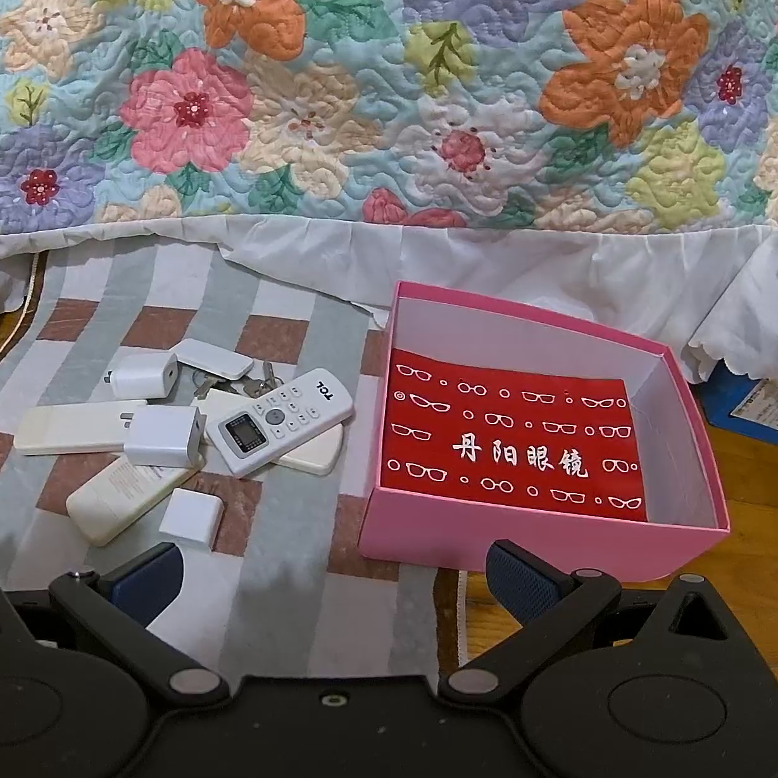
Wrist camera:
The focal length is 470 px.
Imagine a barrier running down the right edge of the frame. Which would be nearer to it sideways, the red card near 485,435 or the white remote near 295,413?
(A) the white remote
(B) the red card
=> B
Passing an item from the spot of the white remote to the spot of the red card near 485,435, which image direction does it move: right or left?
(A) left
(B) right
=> B
